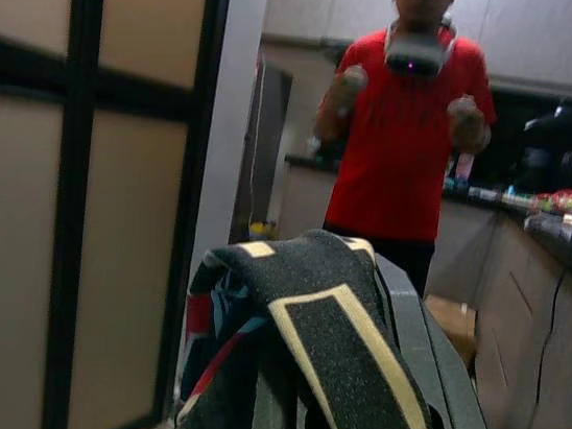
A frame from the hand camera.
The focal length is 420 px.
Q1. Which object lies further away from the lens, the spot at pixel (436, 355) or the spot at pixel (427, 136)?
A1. The spot at pixel (427, 136), by depth.

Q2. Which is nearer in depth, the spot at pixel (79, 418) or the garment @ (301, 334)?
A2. The garment @ (301, 334) is closest.

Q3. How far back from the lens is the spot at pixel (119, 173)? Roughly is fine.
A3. About 927 mm from the camera.

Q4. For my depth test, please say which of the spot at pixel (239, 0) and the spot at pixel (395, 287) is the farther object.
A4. the spot at pixel (239, 0)

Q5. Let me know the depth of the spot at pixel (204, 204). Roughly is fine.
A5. Roughly 1174 mm.

